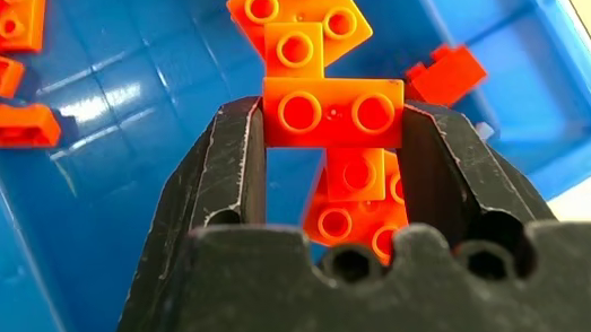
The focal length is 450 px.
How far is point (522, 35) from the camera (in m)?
0.16
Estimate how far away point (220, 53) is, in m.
0.20
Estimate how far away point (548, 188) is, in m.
0.14
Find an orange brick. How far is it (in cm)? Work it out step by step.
Pixel: (311, 113)
Edges: (332, 146), (333, 78)
Size in pixels = sqrt((333 - 332)^2 + (146 - 78)^2) = 68 px
True size: about 1.6 cm
Distance = focal length * true size / size in pixels = 450 * 1.6 / 68 = 10.6 cm
